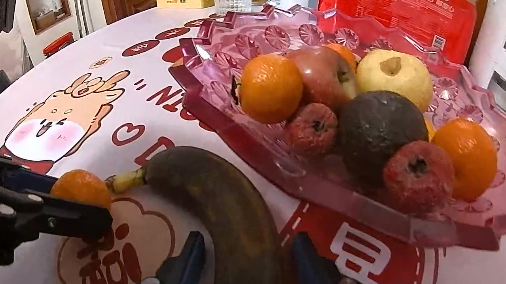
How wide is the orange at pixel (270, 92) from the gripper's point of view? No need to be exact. 33 millimetres.
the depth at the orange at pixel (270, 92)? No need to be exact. 114 millimetres.
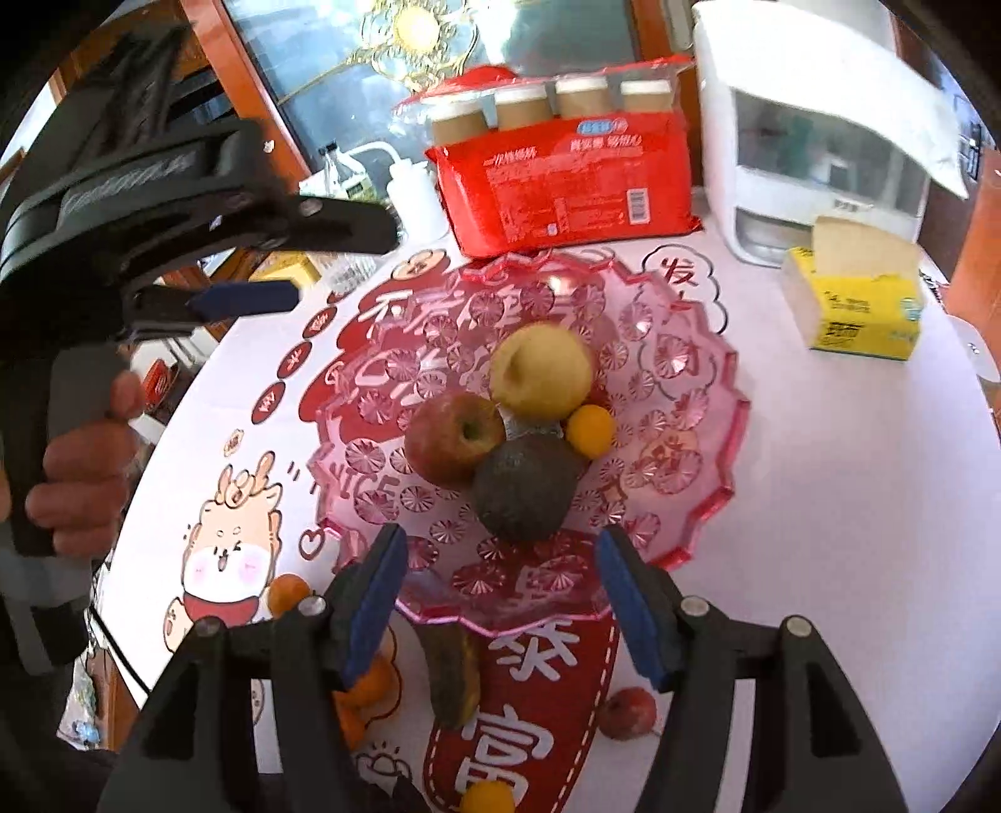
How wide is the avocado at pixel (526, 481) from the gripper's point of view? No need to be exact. 54 millimetres.
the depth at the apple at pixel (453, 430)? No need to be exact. 228 millimetres.
